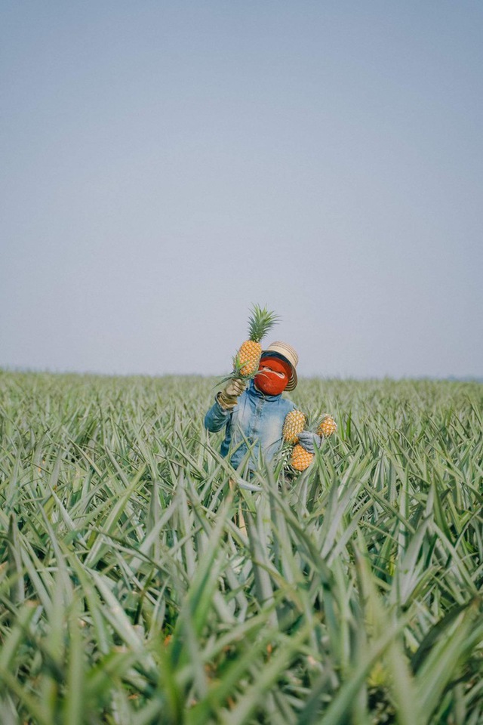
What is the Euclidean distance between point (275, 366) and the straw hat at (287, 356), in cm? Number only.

7.7

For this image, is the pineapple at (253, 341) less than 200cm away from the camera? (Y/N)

N

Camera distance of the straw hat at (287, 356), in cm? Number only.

416.7

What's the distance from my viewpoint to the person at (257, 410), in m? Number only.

4.178

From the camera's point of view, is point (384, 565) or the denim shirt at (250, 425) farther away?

denim shirt at (250, 425)

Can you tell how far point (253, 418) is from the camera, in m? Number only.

4.161

